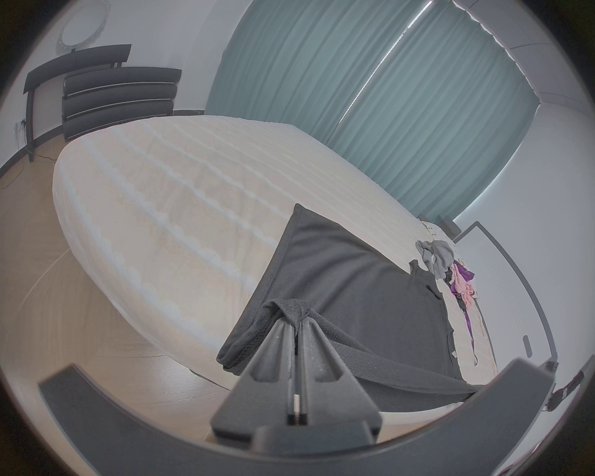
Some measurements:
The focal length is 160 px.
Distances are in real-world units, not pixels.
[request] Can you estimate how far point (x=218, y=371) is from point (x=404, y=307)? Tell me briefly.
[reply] Straight line: 0.352 m.
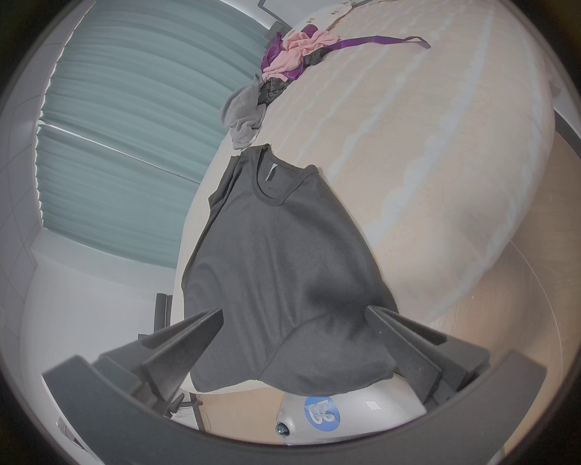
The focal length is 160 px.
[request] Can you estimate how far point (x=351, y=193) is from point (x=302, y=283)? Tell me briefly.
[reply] Straight line: 0.091 m.
